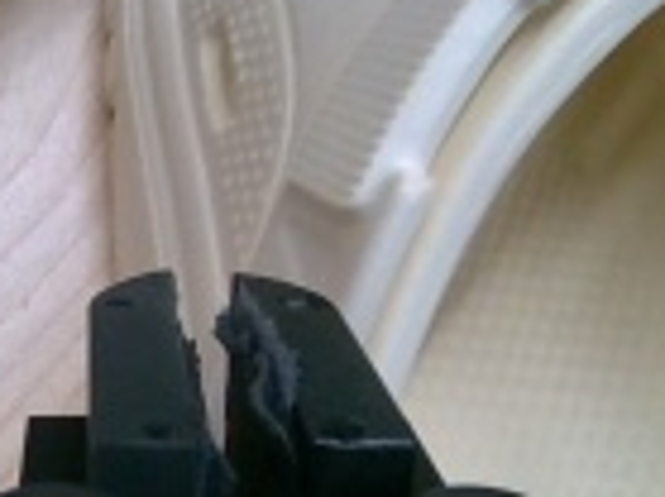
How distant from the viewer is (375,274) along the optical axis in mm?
113

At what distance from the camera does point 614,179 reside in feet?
0.660

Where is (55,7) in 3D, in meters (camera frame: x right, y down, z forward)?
(-0.052, -0.046, 0.194)

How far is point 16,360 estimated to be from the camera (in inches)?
6.40

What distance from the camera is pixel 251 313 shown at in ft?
0.323

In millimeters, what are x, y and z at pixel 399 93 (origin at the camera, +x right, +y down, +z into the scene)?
(6, -15, 110)

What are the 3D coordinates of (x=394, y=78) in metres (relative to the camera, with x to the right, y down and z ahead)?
(0.006, -0.017, 0.113)

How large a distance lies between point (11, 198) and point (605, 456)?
113 mm

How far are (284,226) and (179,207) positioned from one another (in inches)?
1.42

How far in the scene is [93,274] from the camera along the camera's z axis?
0.572 ft

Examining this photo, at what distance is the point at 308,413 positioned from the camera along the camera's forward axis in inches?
3.23

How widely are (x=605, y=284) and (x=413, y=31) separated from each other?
0.321 feet

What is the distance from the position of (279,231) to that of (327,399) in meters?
0.046

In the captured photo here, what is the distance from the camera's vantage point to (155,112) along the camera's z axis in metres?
0.169

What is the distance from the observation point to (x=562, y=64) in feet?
0.377

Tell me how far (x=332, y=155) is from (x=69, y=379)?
7.0 centimetres

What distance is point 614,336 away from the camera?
0.199 meters
